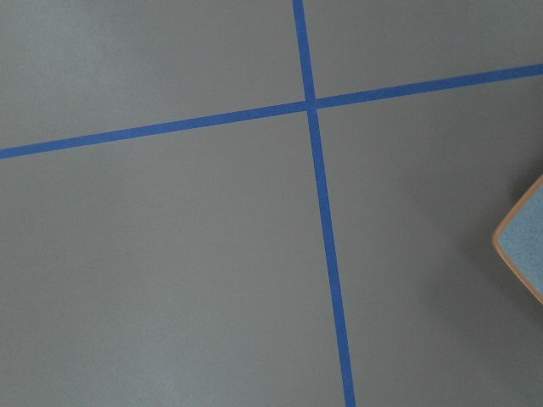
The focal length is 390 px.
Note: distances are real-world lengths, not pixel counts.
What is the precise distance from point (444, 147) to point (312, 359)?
24.2 cm

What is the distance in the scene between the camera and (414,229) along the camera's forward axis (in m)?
0.377

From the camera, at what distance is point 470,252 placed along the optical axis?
371 millimetres

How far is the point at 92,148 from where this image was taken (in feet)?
1.362

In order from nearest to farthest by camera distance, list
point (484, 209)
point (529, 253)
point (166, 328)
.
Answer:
point (529, 253), point (484, 209), point (166, 328)

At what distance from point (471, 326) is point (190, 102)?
35.1 cm

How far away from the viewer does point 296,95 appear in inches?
15.35

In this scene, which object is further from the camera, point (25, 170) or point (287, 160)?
point (25, 170)

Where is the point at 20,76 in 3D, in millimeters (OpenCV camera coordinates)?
(-271, -139, 423)

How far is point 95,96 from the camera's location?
414 millimetres

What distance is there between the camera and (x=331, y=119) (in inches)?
15.21

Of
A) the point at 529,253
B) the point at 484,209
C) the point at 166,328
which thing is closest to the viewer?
the point at 529,253

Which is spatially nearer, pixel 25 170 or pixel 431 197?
pixel 431 197

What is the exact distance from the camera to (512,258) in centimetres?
31.2

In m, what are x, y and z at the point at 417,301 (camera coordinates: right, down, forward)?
(0.140, 0.093, 0.378)

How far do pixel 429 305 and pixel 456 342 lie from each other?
0.139 ft

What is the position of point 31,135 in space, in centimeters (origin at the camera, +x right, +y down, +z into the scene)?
(-25.8, -7.5, 42.3)

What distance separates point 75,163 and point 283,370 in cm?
30.5

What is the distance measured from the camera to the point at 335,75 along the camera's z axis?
1.264ft

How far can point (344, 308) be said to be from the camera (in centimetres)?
38.7

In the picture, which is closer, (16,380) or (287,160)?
(287,160)

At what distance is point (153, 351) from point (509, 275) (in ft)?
1.174

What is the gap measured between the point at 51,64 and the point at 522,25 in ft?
1.549
